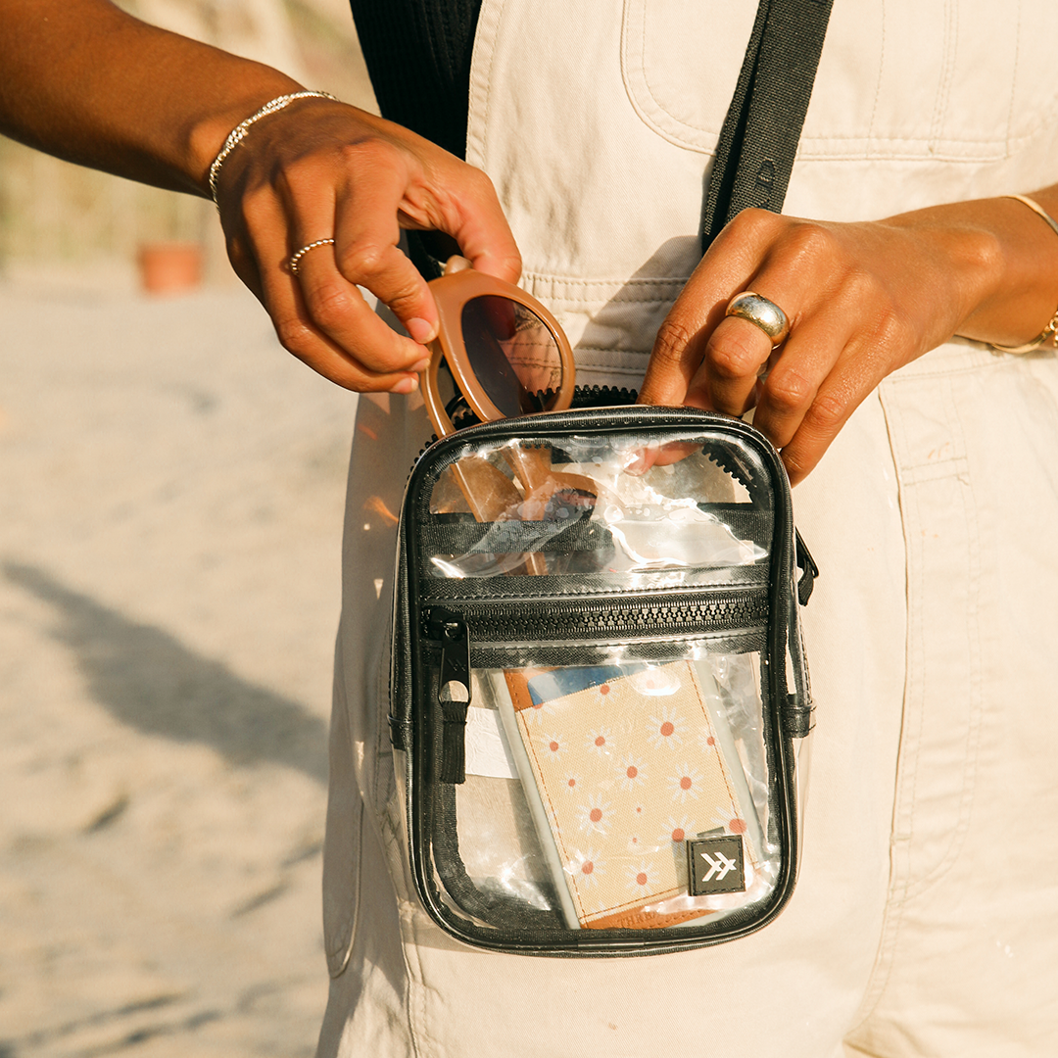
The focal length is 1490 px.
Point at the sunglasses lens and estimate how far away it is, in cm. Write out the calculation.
Position in the image: (512, 355)
Edge pixels: (478, 298), (545, 410)
Size in the image = √((545 − 478)² + (410 − 298)²) = 131 px
Real size ≈ 4.6 cm
Depth = focal length × real size ÷ size in the image = 1490 × 4.6 ÷ 131 = 52.3 cm
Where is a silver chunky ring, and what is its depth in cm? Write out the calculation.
Position in the image: (761, 314)
Edge pixels: (732, 298), (789, 333)
Size in the image = √((789 − 732)² + (333 − 298)²) = 67 px
Real size ≈ 2.1 cm
Depth = focal length × real size ÷ size in the image = 1490 × 2.1 ÷ 67 = 46.7 cm
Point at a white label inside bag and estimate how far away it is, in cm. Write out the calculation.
Position in the image: (487, 745)
Edge pixels: (474, 705), (498, 778)
Size in the image = √((498 − 474)² + (778 − 705)²) = 77 px
Real size ≈ 2.6 cm
Depth = focal length × real size ÷ size in the image = 1490 × 2.6 ÷ 77 = 50.3 cm
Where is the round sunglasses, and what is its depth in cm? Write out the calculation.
Position in the image: (494, 355)
Edge pixels: (448, 274), (528, 413)
Size in the image = √((528 − 448)² + (413 − 274)²) = 160 px
Real size ≈ 5.6 cm
Depth = focal length × real size ÷ size in the image = 1490 × 5.6 ÷ 160 = 52.1 cm
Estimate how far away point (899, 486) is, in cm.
53.9
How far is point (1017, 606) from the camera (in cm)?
55.3
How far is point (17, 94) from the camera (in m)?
0.559
